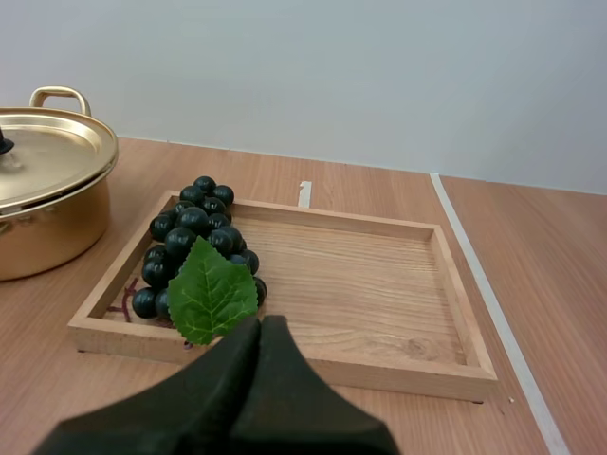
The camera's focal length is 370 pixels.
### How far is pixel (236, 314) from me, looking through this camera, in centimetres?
22.2 centimetres

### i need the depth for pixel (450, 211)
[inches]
16.1 inches

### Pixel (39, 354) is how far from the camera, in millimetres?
228 millimetres

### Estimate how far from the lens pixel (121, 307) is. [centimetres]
25.1 centimetres

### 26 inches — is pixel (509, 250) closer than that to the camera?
yes

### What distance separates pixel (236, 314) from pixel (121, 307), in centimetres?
8.9 centimetres

